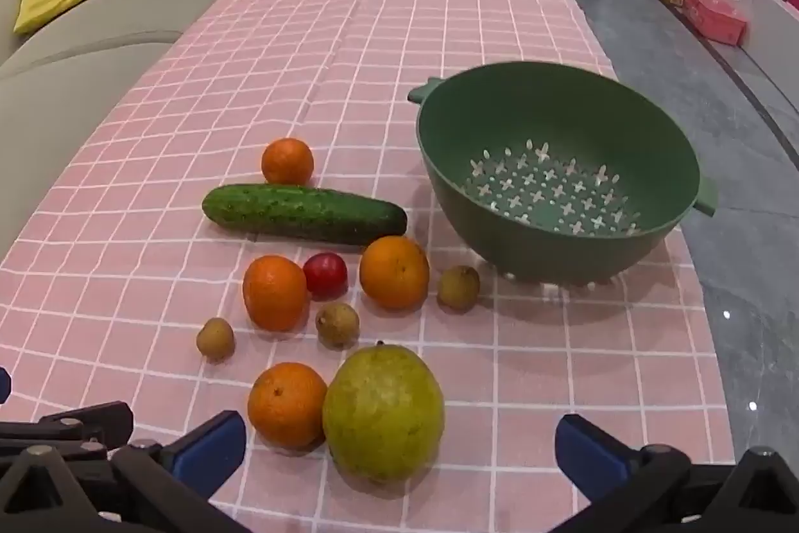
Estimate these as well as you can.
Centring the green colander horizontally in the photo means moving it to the left.
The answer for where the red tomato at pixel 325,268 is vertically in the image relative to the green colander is down.
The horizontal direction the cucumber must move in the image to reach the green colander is right.
